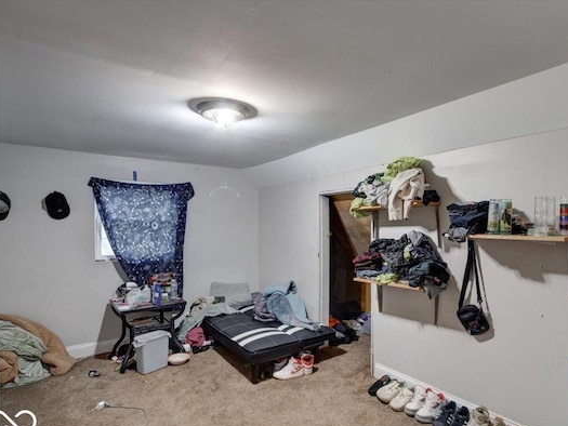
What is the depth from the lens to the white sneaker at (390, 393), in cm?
274.6
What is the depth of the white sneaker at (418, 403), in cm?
257.6
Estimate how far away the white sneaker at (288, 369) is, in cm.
319.1
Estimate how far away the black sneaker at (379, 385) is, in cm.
291.6
